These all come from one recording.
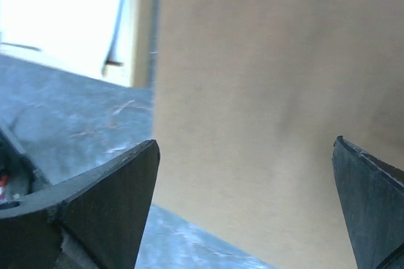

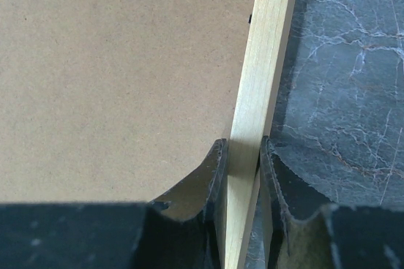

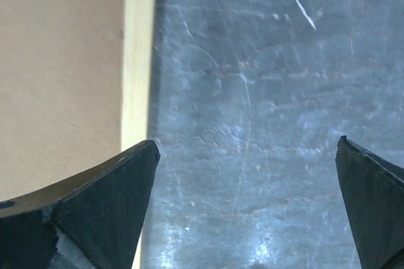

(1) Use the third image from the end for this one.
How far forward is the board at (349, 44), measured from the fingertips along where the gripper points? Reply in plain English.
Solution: Ignoring sideways offset, the board at (349, 44) is ahead of the fingertips along the gripper's pointing direction by 0.047 metres.
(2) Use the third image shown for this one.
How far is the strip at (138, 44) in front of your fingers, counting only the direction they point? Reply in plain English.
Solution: The remaining forward travel before the fingers are even with the strip at (138, 44) is 0.068 metres.
